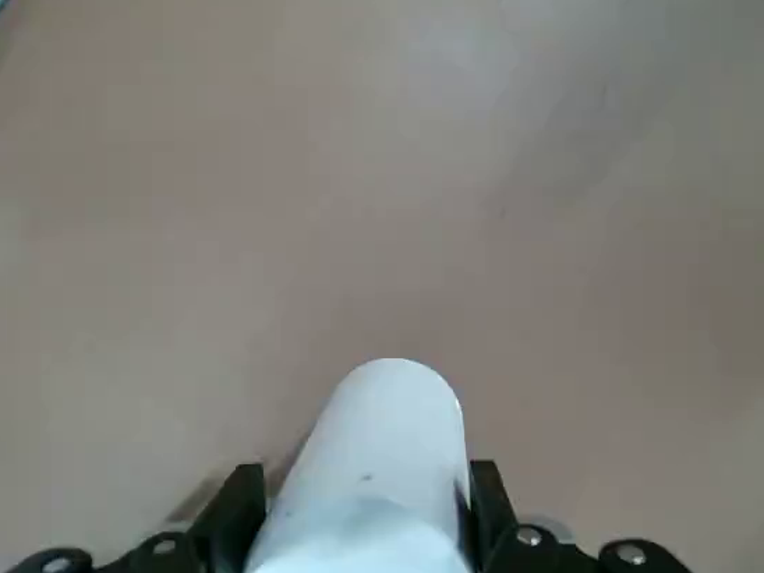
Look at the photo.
The TCP must translate sideways to align with the white lid at (377, 481), by 0.004m to the right.
